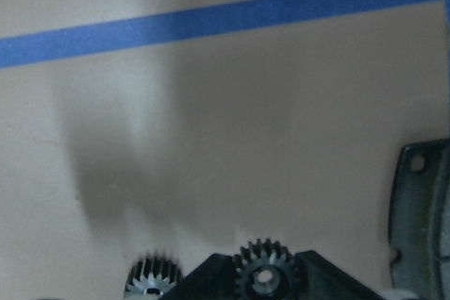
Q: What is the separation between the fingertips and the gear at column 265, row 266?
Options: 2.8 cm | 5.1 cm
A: 2.8 cm
